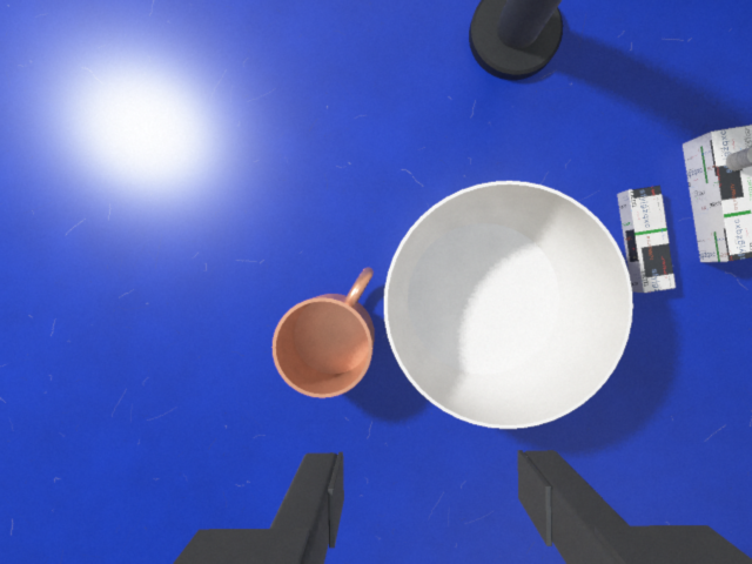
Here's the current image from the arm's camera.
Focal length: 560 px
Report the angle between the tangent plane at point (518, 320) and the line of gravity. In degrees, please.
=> 90
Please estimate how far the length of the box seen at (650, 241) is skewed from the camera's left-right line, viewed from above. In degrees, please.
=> 81
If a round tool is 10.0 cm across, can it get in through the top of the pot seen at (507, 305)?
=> yes
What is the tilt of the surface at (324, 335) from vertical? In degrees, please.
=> 90
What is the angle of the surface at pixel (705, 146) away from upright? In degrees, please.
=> 0
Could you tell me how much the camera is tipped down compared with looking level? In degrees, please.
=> 89
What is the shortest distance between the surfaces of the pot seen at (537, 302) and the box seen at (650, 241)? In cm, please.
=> 5.9
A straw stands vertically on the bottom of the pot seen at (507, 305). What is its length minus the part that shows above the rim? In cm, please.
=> 11.4
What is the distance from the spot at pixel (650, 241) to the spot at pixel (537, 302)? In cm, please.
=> 12.0
